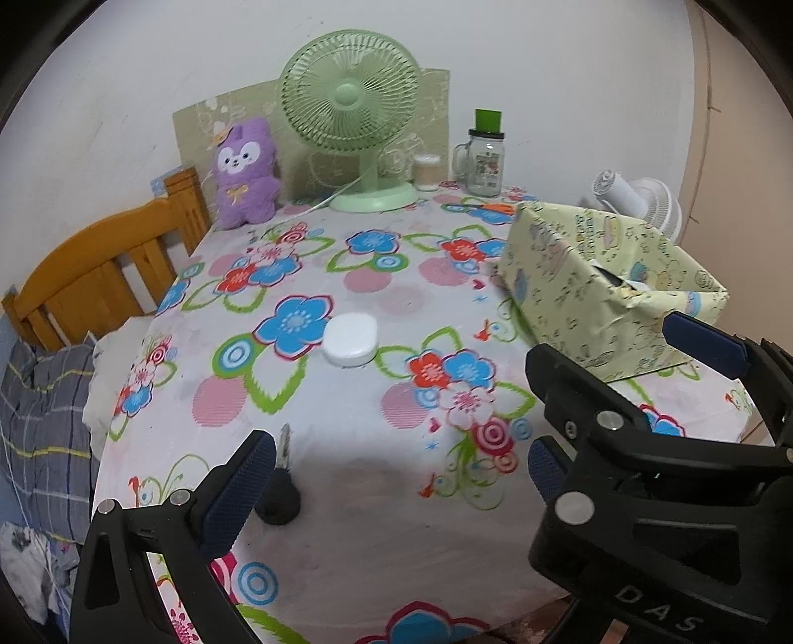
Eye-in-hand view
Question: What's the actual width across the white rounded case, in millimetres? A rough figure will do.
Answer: 46

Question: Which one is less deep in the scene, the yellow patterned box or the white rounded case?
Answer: yellow patterned box

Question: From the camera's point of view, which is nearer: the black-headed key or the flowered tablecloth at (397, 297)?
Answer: black-headed key

